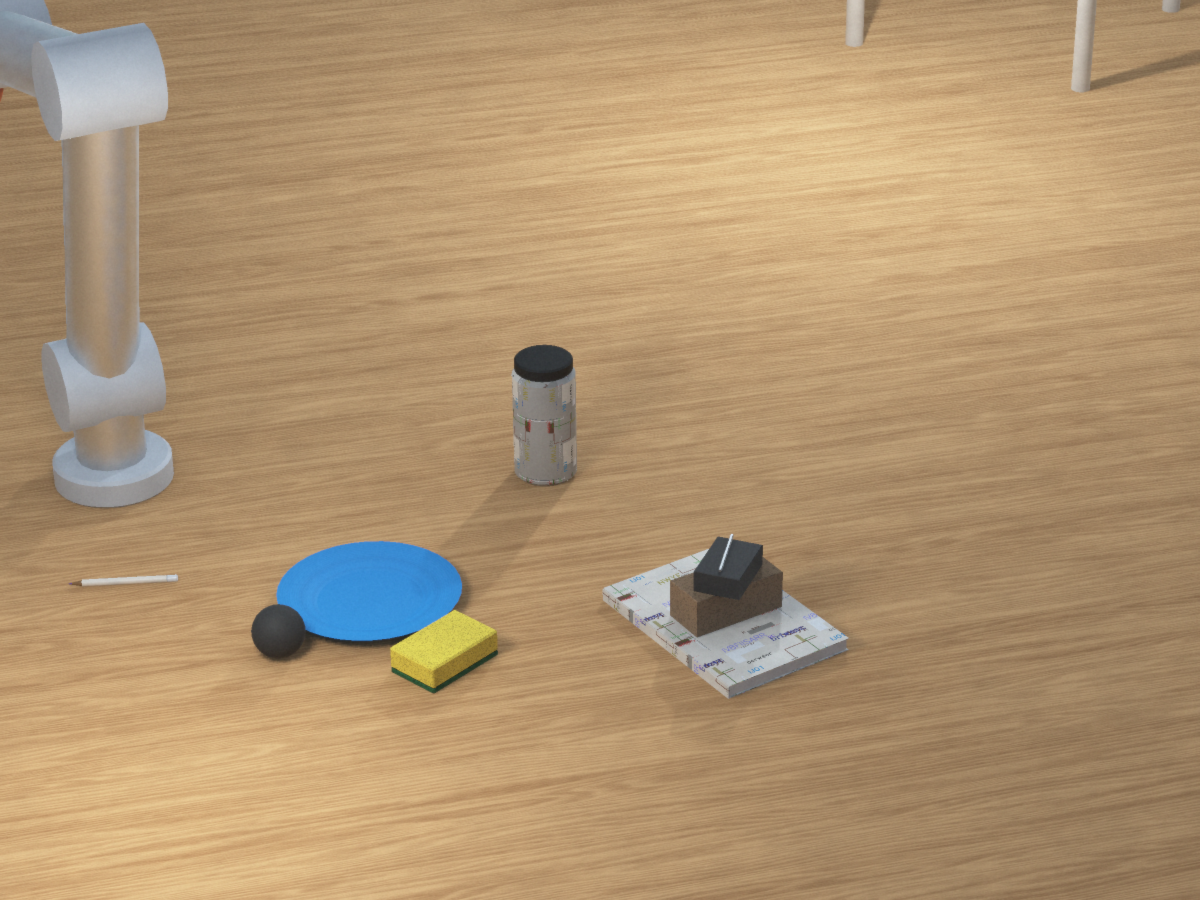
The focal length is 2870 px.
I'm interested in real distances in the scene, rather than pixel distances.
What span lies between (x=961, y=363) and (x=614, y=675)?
811 mm

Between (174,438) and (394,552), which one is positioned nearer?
(394,552)

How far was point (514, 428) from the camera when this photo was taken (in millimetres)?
3303

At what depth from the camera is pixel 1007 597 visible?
310.2 centimetres

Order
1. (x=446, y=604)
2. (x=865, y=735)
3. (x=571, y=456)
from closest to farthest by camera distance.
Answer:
1. (x=865, y=735)
2. (x=446, y=604)
3. (x=571, y=456)

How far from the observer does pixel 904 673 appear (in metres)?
2.977

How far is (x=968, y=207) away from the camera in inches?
156.39

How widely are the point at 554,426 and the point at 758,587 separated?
37.2 centimetres

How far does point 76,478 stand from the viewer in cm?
327.6

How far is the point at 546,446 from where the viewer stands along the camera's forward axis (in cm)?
328.6

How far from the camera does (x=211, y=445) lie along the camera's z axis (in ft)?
11.190

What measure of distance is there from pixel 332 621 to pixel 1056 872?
835mm

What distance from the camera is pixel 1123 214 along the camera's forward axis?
3.947 metres

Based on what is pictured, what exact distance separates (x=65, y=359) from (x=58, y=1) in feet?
5.392

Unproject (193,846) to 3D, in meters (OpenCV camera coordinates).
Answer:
(-0.388, 0.378, 2.735)

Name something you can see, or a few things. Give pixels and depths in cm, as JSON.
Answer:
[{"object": "jar", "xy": [544, 415], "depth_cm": 326.5}, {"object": "ball", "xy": [278, 631], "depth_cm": 297.8}]

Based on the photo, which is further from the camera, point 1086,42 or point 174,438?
point 1086,42

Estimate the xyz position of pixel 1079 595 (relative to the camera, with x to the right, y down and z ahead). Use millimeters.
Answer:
(519, 158, 3104)
